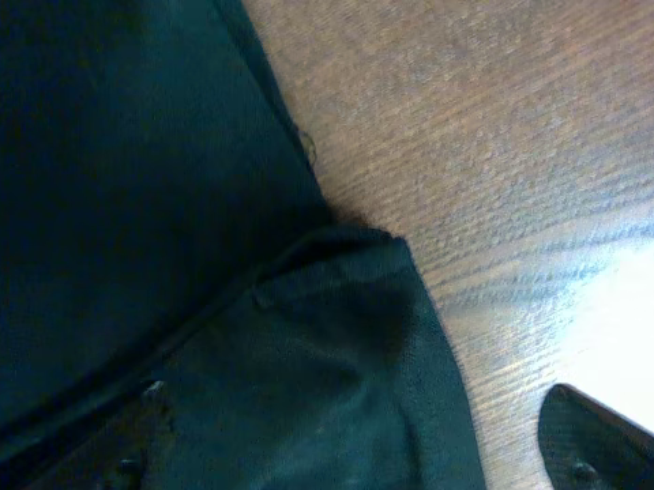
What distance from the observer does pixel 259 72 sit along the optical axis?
0.157 metres

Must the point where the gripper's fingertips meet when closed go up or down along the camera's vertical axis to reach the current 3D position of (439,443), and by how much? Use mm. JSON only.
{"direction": "down", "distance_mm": 38}

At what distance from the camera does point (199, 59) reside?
16.0 centimetres

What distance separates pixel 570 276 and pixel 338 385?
0.090 meters

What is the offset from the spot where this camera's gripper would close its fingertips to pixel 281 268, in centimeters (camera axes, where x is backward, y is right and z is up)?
(-5.9, -2.1, 2.6)

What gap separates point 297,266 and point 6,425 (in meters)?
0.142

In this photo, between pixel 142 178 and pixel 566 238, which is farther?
pixel 142 178

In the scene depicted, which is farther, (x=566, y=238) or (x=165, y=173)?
(x=165, y=173)

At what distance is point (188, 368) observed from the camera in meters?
0.168

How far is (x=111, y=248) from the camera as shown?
0.173m

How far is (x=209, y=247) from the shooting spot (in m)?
0.167

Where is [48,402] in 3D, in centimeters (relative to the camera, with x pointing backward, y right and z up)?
(-18.2, -11.1, -6.3)

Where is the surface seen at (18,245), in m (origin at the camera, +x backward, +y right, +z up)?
(-0.179, -0.120, 0.000)

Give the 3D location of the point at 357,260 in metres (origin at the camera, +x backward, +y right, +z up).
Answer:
(-0.148, 0.010, -0.005)

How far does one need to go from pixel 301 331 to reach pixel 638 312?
11.7cm

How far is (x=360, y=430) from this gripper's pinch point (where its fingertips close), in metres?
0.076

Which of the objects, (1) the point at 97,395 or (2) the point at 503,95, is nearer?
(2) the point at 503,95

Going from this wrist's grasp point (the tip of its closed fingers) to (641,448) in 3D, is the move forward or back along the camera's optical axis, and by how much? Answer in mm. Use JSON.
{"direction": "back", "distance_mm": 33}

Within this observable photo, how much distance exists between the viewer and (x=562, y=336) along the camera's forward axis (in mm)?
150

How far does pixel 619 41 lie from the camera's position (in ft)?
0.452

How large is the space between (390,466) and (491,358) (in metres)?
0.055

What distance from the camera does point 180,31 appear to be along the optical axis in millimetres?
160

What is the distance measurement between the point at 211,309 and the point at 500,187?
0.371 ft

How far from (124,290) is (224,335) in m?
0.044

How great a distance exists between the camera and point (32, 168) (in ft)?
0.573
